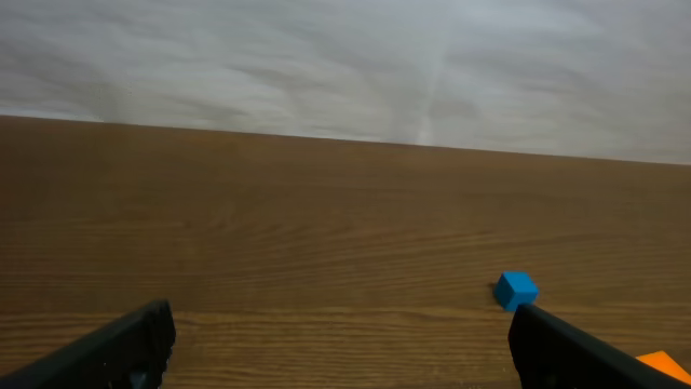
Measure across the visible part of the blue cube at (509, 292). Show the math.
Physical size: about 3.8 cm
Edges: (498, 300), (530, 279)
Apparent size = sqrt((530 - 498)^2 + (300 - 279)^2) = 38 px
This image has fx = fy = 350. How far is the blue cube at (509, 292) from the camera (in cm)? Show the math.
Distance from the camera = focal length * physical size / apparent size = 350 * 3.8 / 38 = 35.0 cm
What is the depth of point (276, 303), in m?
0.317
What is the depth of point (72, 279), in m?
0.308
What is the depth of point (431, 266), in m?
0.387
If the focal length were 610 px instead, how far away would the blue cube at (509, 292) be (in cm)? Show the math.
Distance from the camera = focal length * physical size / apparent size = 610 * 3.8 / 38 = 61.0 cm
